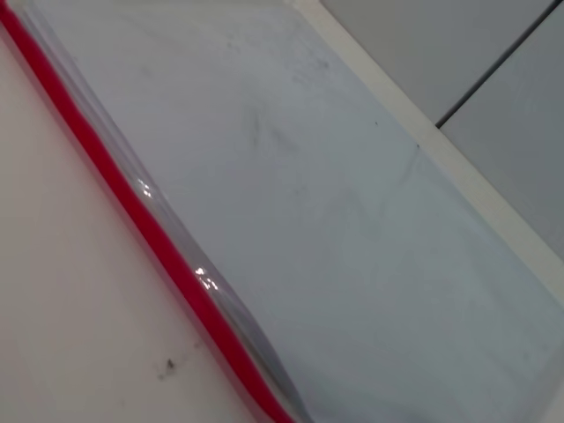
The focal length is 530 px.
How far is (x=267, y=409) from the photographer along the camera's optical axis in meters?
0.221

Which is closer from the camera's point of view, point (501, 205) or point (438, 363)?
point (438, 363)

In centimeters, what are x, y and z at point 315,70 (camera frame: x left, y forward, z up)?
(-2.0, 40.0, 10.7)

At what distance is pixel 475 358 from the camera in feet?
0.968

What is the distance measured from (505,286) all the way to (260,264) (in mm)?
177

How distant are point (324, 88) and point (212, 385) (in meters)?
0.244

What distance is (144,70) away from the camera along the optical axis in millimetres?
309

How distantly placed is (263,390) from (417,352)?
0.093 meters

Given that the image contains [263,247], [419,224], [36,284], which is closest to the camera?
[36,284]

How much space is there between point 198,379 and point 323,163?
168mm

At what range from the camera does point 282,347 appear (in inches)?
9.51

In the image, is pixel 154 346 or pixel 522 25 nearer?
pixel 154 346

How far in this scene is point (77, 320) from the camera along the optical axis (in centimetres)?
20.6

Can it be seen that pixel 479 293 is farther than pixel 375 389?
Yes

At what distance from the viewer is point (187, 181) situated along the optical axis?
0.275 meters

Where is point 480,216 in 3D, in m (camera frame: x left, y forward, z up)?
(-0.138, 0.385, -0.003)

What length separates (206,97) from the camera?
1.059 feet

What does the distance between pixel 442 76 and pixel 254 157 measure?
186 millimetres

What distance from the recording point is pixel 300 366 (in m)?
0.240

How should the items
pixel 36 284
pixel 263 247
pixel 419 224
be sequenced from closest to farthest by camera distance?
pixel 36 284 < pixel 263 247 < pixel 419 224

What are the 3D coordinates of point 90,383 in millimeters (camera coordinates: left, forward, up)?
(72, 196, -62)

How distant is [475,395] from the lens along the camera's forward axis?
27.8cm

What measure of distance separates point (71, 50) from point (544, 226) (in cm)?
34.0
